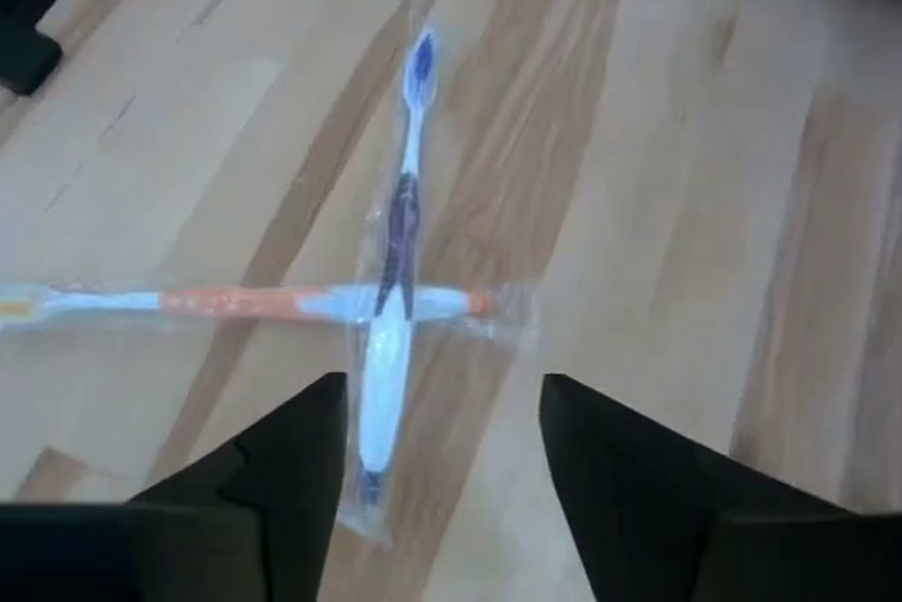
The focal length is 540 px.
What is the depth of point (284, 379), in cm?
19.2
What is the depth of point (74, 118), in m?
0.215
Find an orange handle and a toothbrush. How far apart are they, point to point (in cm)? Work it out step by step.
Orange handle: pixel (228, 301), depth ≈ 19.8 cm
Toothbrush: pixel (384, 381), depth ≈ 17.6 cm
Gap in the image plane ≈ 6.3 cm
Depth gap = 19.8 − 17.6 = 2.2 cm
Straight-line distance = √(gap in the image plane² + depth gap²) = √(6.3² + 2.2²) = 6.7 cm
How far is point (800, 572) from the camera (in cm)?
4.6
